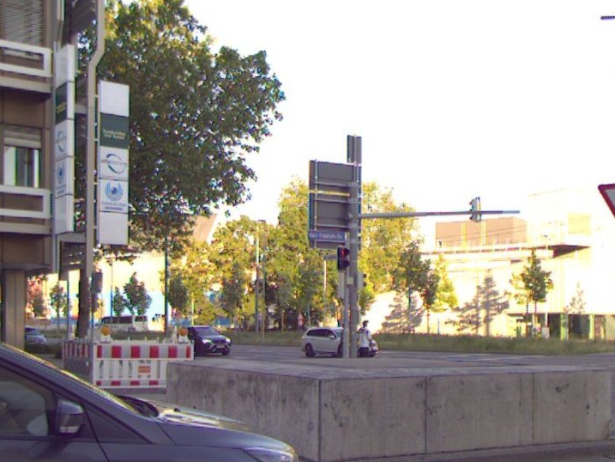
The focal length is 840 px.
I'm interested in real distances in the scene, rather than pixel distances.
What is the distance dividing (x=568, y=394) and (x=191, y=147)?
25939 mm

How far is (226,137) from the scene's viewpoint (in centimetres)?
4082

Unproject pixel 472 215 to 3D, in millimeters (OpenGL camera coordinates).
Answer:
(6152, 520, -32030)

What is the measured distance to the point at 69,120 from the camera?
2866cm

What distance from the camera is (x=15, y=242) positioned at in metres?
25.3

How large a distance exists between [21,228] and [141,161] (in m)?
10.2

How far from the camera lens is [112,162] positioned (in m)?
28.0

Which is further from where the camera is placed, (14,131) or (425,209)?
(425,209)

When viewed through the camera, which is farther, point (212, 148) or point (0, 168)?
point (212, 148)

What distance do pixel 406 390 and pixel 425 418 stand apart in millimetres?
367

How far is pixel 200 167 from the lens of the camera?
122 ft

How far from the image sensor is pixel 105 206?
2777 cm

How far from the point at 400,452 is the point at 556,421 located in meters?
2.19

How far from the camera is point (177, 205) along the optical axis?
46.8 metres

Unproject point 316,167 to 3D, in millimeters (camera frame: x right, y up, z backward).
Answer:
(301, 1961, -28198)

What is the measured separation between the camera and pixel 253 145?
3534 centimetres

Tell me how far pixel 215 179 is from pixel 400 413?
93.0 feet

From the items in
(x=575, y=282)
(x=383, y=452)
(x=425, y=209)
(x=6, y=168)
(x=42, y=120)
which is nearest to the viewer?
(x=383, y=452)

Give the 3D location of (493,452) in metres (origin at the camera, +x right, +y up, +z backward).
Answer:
(1.82, -2.09, -8.16)

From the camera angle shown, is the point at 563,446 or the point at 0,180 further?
the point at 0,180

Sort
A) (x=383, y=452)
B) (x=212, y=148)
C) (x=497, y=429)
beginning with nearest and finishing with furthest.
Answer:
(x=383, y=452) → (x=497, y=429) → (x=212, y=148)

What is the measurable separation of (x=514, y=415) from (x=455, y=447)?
96 cm

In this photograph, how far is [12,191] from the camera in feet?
83.2
